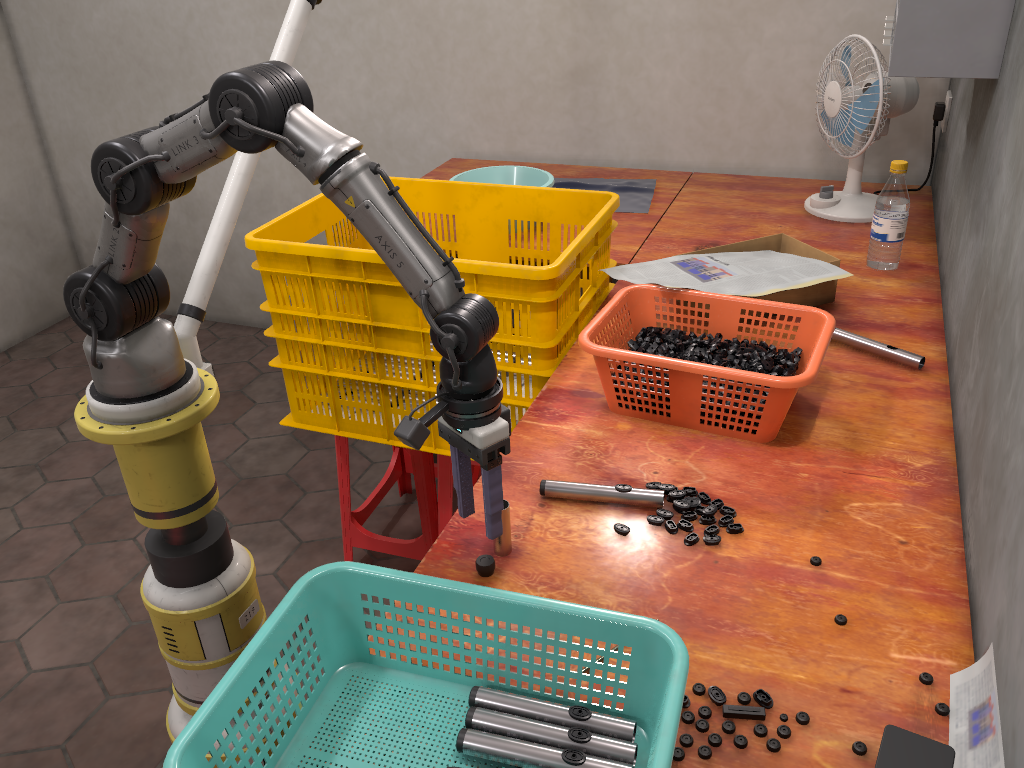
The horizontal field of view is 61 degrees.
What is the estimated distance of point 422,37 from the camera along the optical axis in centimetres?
260.3

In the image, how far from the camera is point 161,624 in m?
1.235

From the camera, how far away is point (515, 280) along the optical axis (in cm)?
143.3

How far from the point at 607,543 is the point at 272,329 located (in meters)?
0.905

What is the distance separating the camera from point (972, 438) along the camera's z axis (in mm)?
1114

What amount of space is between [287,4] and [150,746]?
6.991 ft

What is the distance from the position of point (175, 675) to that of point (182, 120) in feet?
2.714

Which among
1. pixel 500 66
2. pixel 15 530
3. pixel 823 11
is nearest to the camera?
pixel 823 11

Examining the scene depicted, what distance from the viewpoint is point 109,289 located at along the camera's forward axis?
3.304ft

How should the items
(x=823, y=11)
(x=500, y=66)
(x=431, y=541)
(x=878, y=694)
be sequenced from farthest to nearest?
(x=500, y=66) > (x=823, y=11) > (x=431, y=541) > (x=878, y=694)

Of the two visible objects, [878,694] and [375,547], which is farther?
[375,547]

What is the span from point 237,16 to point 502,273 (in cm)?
189.8

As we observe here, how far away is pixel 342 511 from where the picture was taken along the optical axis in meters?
2.048

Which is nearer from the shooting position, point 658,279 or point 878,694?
point 878,694

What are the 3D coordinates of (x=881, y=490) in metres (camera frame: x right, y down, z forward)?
(0.485, 0.140, 1.148)

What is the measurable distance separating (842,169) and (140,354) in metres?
1.936

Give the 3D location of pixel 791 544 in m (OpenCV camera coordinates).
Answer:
(0.339, 0.195, 1.063)

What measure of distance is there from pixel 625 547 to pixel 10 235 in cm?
307.4

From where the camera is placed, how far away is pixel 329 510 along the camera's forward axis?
2.352 metres

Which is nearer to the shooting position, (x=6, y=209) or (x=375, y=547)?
(x=375, y=547)

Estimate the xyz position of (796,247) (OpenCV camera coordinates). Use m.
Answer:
(0.562, -0.270, 1.729)

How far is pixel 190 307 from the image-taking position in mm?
1213

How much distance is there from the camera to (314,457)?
2581 mm
